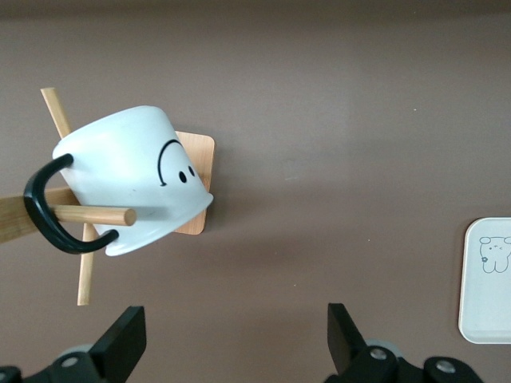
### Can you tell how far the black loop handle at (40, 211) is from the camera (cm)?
The depth is 18.2 cm.

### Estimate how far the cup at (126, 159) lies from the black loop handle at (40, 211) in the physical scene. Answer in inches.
It comes to 2.4 in.

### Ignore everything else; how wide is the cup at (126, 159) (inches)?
It's about 4.3 in across.

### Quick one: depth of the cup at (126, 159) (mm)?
Maybe 213 mm.

